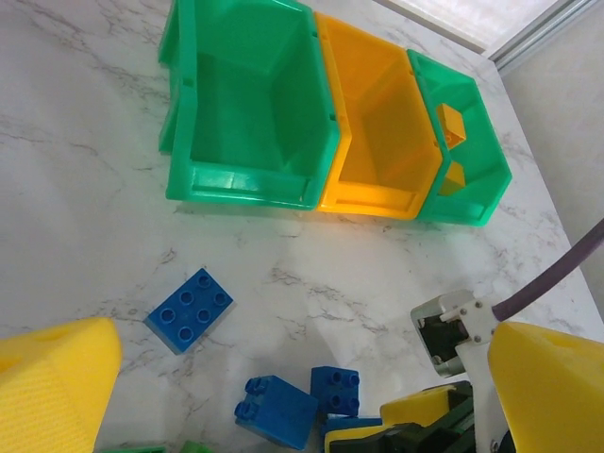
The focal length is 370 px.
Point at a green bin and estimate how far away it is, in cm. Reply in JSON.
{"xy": [250, 134], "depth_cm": 34.2}
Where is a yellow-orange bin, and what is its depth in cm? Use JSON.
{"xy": [389, 158], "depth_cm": 39.6}
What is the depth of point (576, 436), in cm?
6.7
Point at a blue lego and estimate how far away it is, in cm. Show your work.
Location: (276, 411)
Edge pixels: (246, 394), (312, 427)
Apparent size = sqrt((312 - 246)^2 + (427 - 394)^2) = 74 px
Physical size: about 4.8 cm
Depth = focal length * physical size / apparent size = 370 * 4.8 / 74 = 24.0 cm
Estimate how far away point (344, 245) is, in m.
0.351
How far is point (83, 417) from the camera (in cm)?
8.2
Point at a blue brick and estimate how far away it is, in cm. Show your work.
Location: (181, 320)
Edge pixels: (161, 338), (216, 283)
Apparent size = sqrt((216 - 161)^2 + (338 - 283)^2) = 78 px
Physical size: about 4.9 cm
Depth = focal length * physical size / apparent size = 370 * 4.9 / 78 = 23.2 cm
